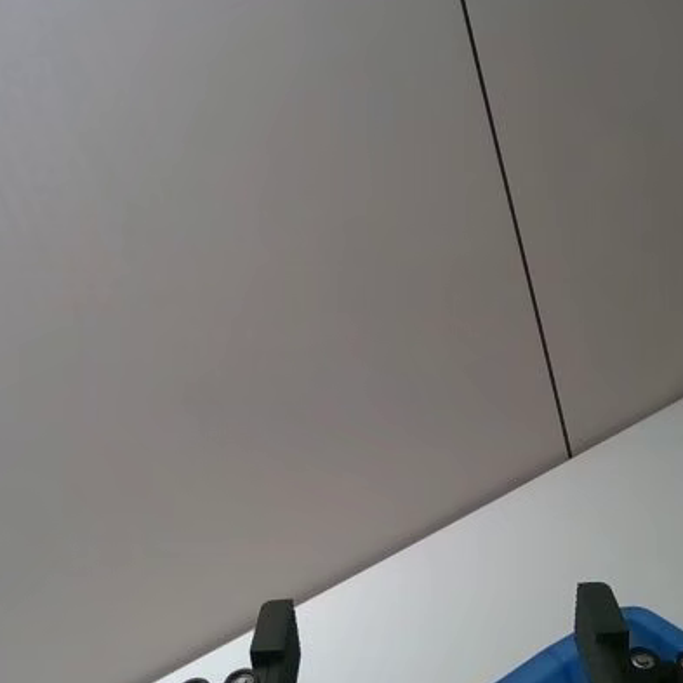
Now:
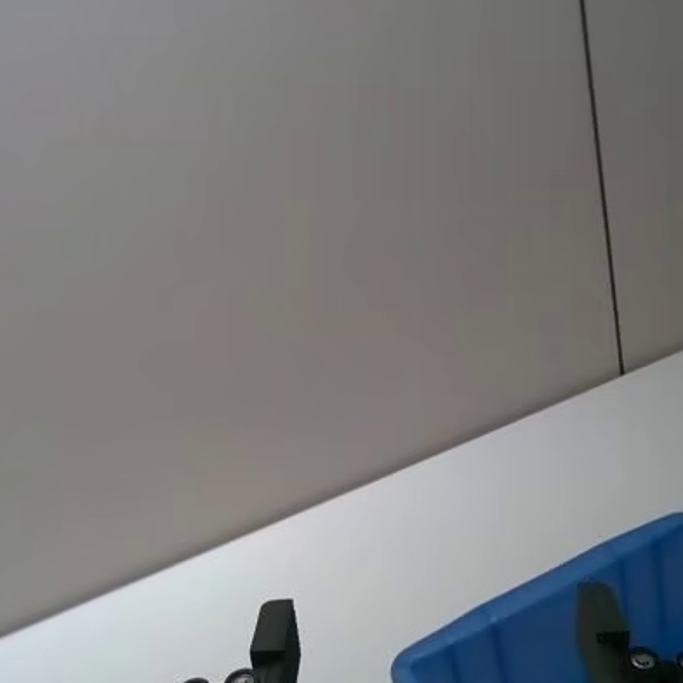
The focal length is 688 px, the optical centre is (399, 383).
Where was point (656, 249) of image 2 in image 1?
[588, 332]
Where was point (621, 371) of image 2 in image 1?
[569, 453]
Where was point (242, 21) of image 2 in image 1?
[160, 149]
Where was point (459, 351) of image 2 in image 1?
[403, 449]
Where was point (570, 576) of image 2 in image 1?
out of view
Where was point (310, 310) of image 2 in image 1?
[246, 421]
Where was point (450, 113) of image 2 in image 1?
[373, 220]
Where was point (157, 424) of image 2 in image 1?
[90, 552]
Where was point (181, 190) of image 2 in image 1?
[106, 313]
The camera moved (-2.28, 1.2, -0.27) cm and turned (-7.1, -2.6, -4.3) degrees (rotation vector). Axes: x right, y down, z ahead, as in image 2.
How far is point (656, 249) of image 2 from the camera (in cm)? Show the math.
In image 1: (588, 332)
Lens distortion: small
Without the rotation = (588, 332) rotated by (7.1, 2.6, 4.3) degrees = (632, 260)
Shift in x = 632 - 656 = -24 px
Pixels from centre = 632 - 399 = 233 px
Depth = (focal length * move right - pixels from centre * move ahead) / shift = (688 * (-2.28) - 233 * (-0.27)) / (-24) = (-1568.64 - (-62.91)) / (-24) = -1505.73 / (-24) = 62.7 cm
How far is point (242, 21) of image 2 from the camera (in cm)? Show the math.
In image 1: (160, 149)
Lens distortion: small
Without the rotation = (160, 149) rotated by (7.1, 2.6, 4.3) degrees = (205, 36)
Shift in x = 205 - 242 = -37 px
Pixels from centre = 205 - 399 = -194 px
Depth = (focal length * move right - pixels from centre * move ahead) / shift = (688 * (-2.28) - (-194) * (-0.27)) / (-37) = (-1568.64 - 52.38) / (-37) = -1621.02 / (-37) = 43.8 cm
